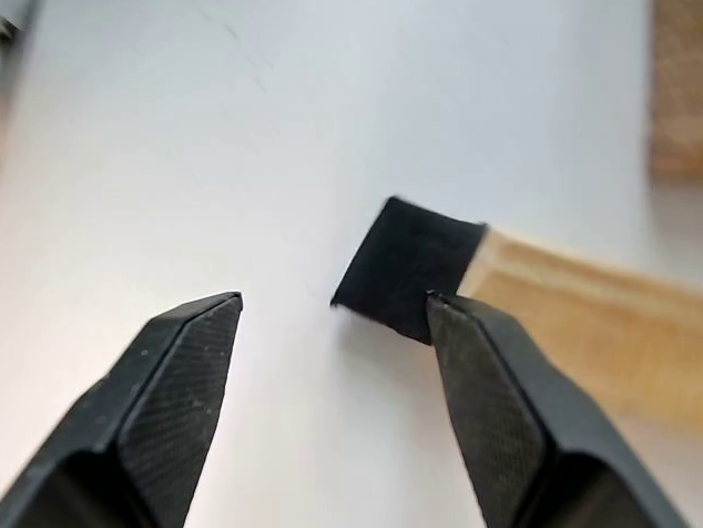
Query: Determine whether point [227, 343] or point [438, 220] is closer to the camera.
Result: Point [227, 343]
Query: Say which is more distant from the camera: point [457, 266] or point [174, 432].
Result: Point [457, 266]
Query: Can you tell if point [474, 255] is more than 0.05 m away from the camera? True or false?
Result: True
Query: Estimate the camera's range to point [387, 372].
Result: Roughly 0.11 m
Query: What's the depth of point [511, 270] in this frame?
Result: Roughly 0.11 m
